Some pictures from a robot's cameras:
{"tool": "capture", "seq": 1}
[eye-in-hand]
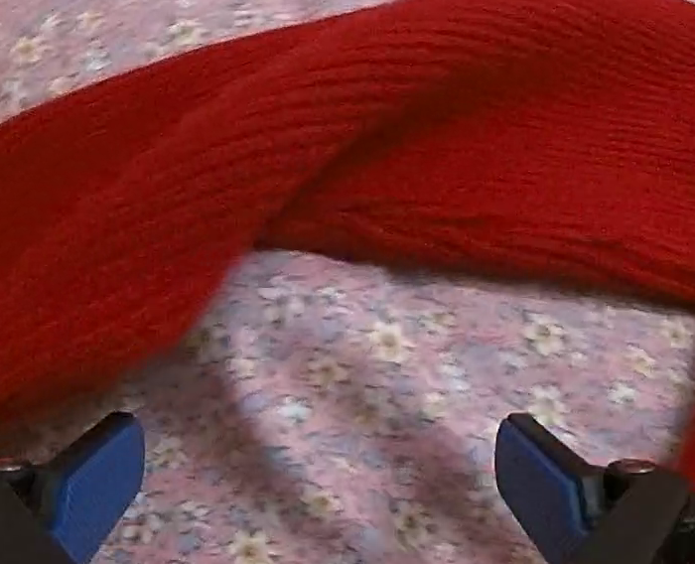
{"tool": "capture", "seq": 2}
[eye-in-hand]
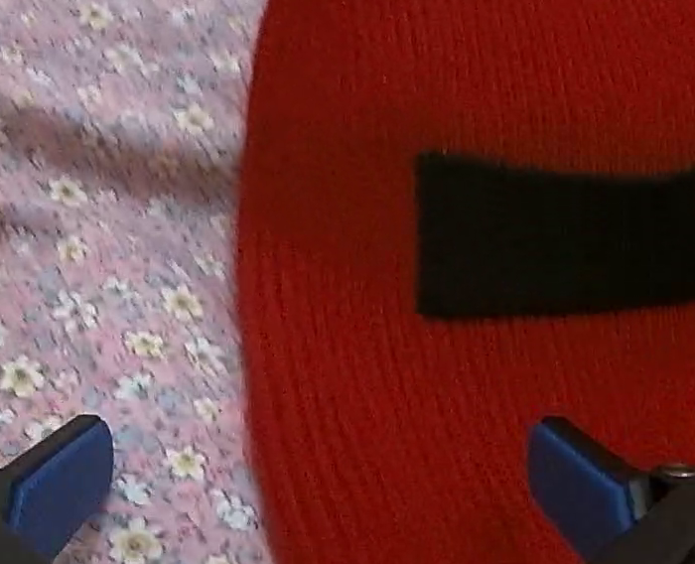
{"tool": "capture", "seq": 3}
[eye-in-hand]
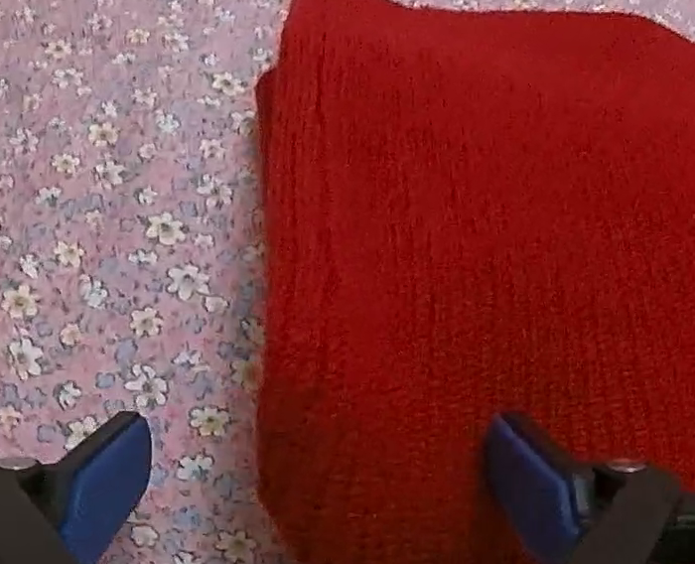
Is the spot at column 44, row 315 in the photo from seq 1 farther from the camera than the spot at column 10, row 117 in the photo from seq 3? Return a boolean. False
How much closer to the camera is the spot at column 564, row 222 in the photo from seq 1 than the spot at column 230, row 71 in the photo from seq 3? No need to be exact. 67 millimetres.
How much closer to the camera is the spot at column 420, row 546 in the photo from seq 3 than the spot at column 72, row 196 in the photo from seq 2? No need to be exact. 60 millimetres.
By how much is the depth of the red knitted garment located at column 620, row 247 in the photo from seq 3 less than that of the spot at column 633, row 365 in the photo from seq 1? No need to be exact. 28 millimetres.
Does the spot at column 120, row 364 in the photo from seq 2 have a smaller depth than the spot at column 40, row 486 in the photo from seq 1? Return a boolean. False
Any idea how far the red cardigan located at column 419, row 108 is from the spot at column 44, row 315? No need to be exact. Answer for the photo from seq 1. 108 millimetres.
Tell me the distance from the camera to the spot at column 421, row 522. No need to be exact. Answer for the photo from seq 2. 178 millimetres.
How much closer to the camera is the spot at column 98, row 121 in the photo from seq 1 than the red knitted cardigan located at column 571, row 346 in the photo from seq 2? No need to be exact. 29 millimetres.
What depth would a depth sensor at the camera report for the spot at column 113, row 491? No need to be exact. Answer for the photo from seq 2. 170 millimetres.
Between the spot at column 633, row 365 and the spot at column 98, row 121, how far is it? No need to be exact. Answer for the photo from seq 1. 160 millimetres.
